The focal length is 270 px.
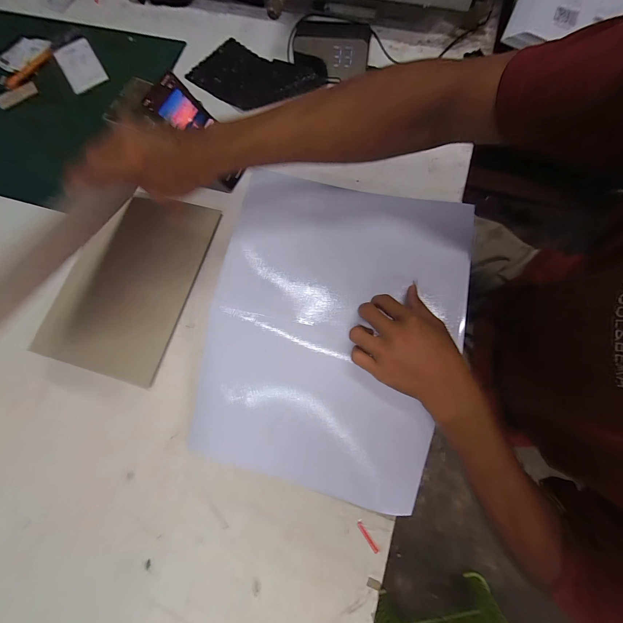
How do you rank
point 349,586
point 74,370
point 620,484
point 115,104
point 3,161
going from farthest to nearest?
1. point 3,161
2. point 115,104
3. point 74,370
4. point 349,586
5. point 620,484

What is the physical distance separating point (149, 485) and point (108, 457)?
2.85 inches

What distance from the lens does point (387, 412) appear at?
1.309 ft

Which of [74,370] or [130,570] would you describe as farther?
[74,370]

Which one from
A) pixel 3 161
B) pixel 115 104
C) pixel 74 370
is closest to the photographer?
pixel 74 370

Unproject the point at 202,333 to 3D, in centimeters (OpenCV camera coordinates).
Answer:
(-17.4, 3.5, 43.8)

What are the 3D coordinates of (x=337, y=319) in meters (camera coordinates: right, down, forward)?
(0.040, 0.012, 0.428)

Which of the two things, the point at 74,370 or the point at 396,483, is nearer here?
the point at 396,483

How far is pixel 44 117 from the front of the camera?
0.575 m

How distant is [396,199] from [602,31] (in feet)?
0.717

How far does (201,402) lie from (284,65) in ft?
2.193

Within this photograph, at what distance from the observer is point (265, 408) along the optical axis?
423mm

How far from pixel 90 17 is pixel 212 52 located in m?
0.354

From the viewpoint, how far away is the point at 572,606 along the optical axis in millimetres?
254

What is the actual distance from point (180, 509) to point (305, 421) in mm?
199

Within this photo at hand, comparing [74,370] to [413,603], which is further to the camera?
[413,603]

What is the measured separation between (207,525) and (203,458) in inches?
3.26

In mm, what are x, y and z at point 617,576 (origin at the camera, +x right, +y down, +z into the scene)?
(253, 219, 227)

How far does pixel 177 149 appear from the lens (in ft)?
0.883

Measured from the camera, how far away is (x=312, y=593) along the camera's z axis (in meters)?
0.340

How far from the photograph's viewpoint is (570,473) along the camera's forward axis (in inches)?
11.01

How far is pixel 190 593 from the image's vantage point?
345 millimetres

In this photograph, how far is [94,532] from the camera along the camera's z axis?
1.184 feet
